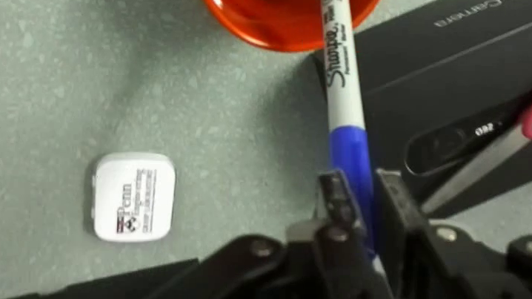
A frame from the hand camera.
The marker at pixel (341, 52) and the white case at pixel (133, 197): which of them is farther from the lens?
The white case.
Is the breadth of the white case at pixel (133, 197) smaller than 2.5 cm? (yes/no)
No.
